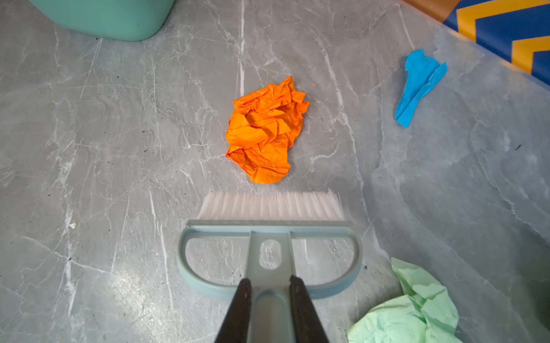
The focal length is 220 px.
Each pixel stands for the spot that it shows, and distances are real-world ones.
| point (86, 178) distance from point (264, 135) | 8.7 in. |
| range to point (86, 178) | 10.0 in. |
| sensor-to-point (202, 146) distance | 10.4 in. |
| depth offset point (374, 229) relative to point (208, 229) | 4.9 in. |
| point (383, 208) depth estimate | 9.7 in. |
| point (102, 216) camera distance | 9.6 in. |
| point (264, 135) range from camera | 9.5 in. |
